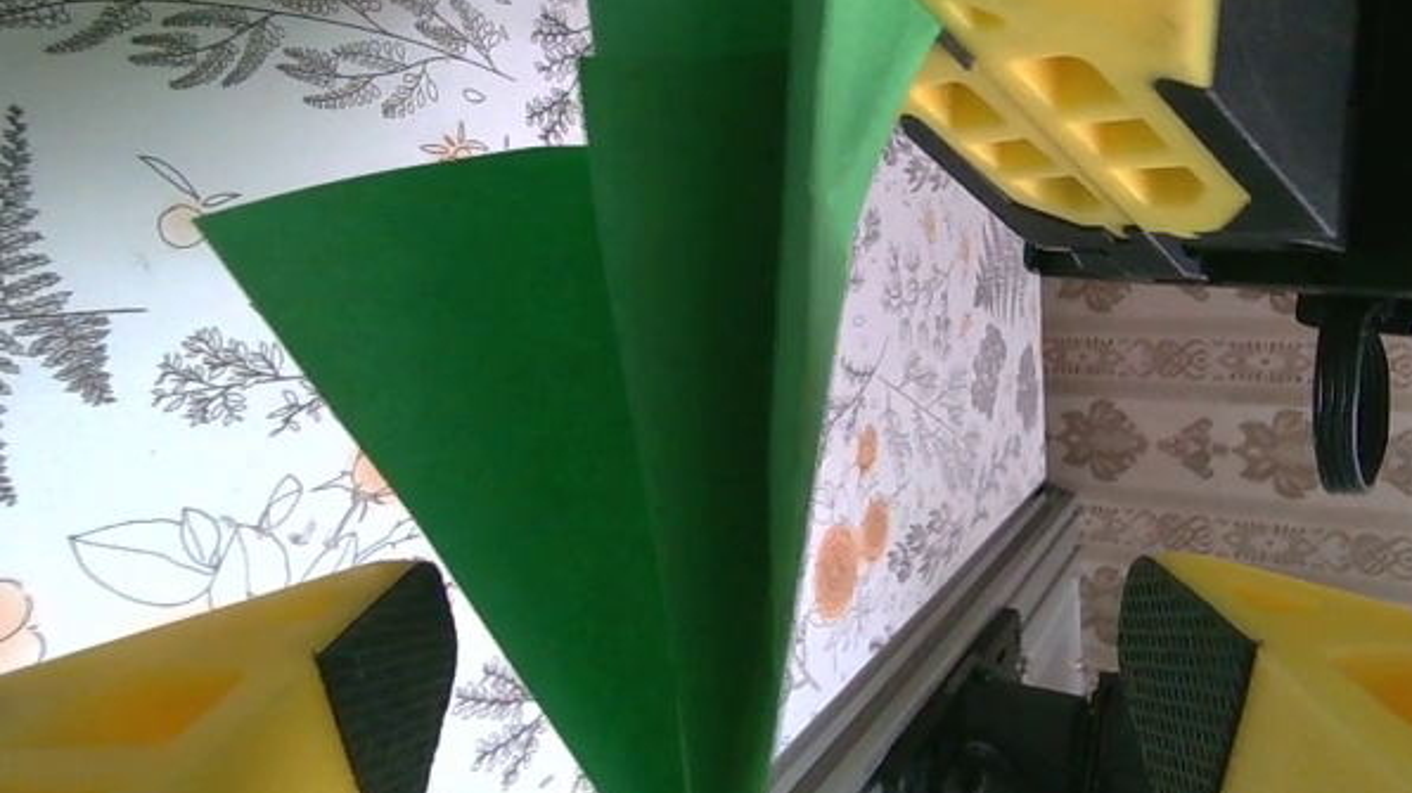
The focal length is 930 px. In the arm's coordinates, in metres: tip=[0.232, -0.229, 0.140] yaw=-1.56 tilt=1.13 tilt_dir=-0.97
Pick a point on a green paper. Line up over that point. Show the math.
Green paper: pixel (572, 507)
Going straight down, the gripper lands at: (136, 500)
Gap right in the image ≈ -0.010 m, after correcting for the viewing angle (in raw pixels, the point is right of the landing spot)
Gap up in the image ≈ 0.009 m
Image right, in the arm's axes = (cos(yaw), sin(yaw)) = (cos(-1.56), sin(-1.56)) = (0.011, -1.000)
Image up, in the arm's axes = (-sin(yaw), cos(yaw)) = (1.000, 0.011)
Move = gap right × image right + gap up × image up = -0.010 × (0.011, -1.000) + 0.009 × (1.000, 0.011) = (0.009, 0.010) m
Target = tip + move = (0.232, -0.229) + (0.009, 0.010) = (0.241, -0.219) m
Distance to move = √(0.009² + 0.010²) = 0.013 m
Lined up before the move (within 0.02 m)? 0.013 < 0.02, so yes
